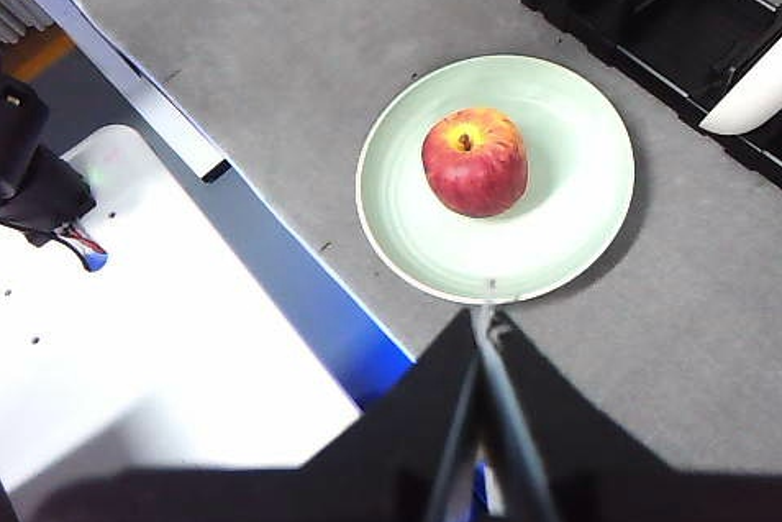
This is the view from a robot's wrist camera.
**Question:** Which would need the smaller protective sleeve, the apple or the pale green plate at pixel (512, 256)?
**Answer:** the apple

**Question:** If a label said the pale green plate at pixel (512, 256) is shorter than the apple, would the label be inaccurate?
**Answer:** yes

